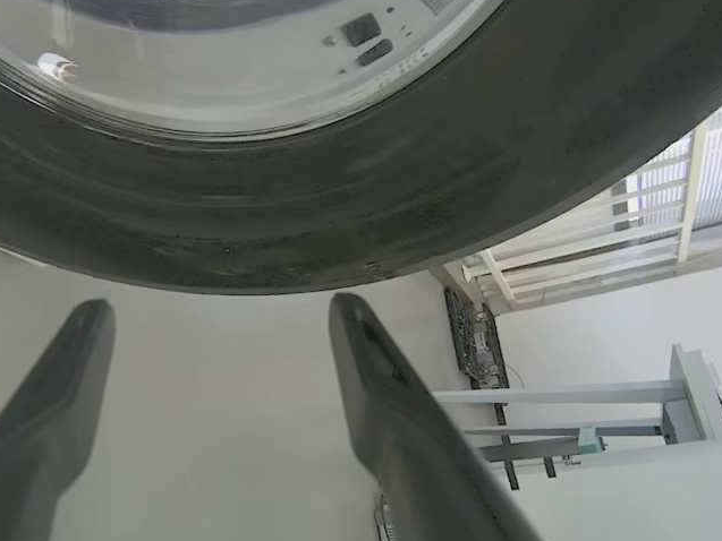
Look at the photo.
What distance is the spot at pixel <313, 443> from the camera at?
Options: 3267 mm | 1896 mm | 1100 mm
1100 mm
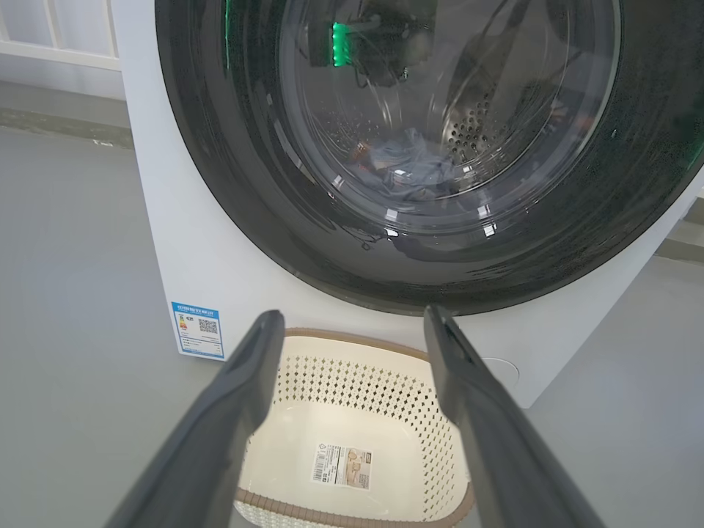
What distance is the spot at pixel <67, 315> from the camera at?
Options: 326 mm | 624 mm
624 mm
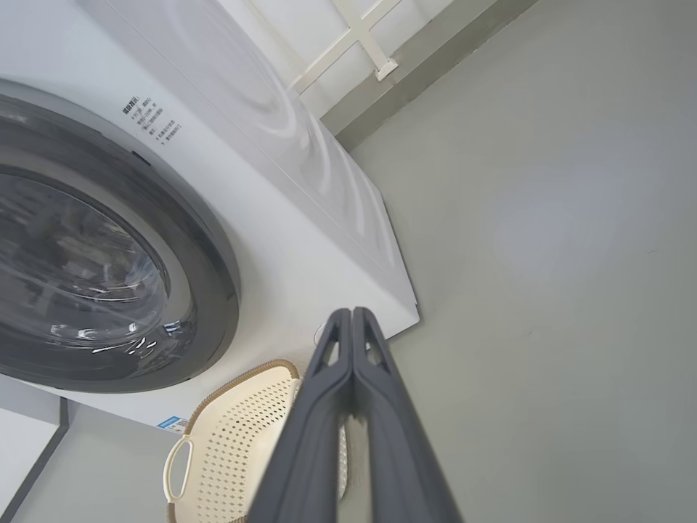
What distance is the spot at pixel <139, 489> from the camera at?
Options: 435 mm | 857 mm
857 mm
